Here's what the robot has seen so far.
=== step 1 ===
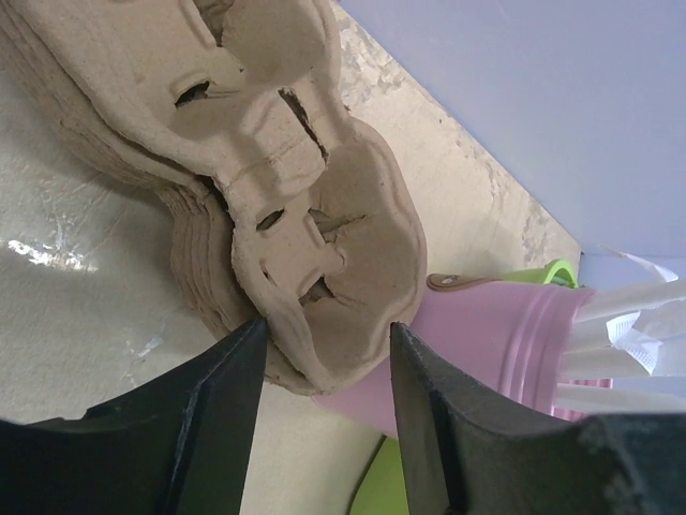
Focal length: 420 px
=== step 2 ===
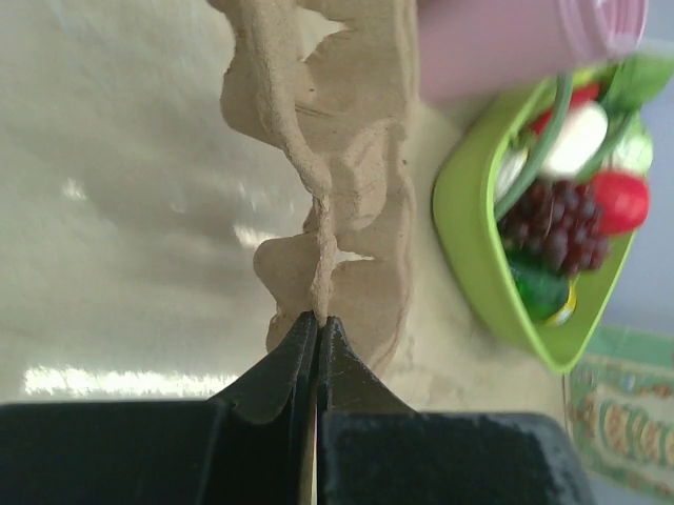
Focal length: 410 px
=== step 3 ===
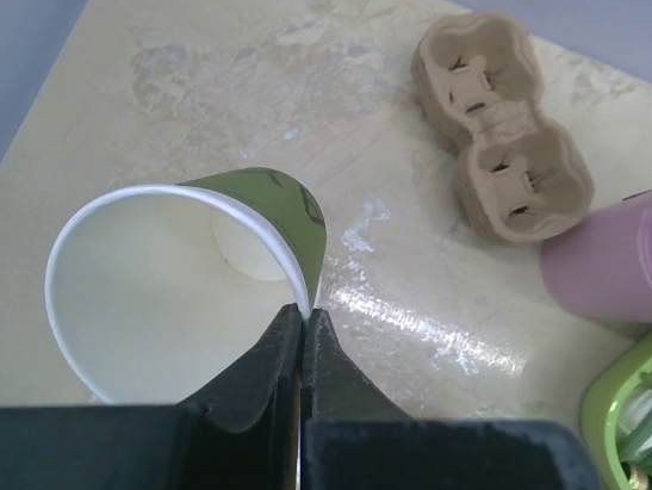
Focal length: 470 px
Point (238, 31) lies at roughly 47.6 cm from the camera.
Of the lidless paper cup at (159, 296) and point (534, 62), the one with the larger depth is point (534, 62).
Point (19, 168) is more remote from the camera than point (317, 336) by 33.3 cm.
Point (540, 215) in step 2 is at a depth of 37.5 cm.
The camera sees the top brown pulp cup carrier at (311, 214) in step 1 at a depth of 21.2 cm.
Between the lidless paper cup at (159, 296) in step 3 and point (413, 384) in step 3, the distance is 31.3 cm.
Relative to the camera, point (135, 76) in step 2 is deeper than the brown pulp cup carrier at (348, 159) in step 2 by 10.1 cm.
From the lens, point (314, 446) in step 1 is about 28.5 cm away.
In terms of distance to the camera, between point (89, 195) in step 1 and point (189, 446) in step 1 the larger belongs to point (89, 195) in step 1.
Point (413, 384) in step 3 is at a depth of 44.0 cm.
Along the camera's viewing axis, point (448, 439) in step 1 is 6.5 cm out.
